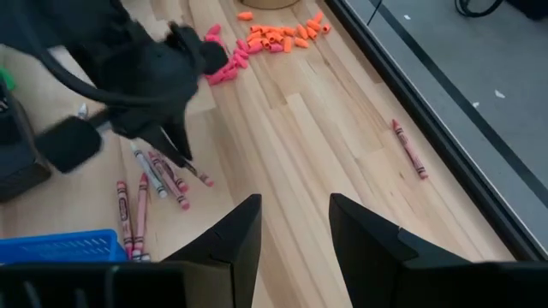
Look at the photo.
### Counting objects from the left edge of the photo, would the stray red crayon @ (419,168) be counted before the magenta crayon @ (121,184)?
no

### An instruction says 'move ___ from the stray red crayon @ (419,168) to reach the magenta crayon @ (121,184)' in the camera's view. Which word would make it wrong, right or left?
right

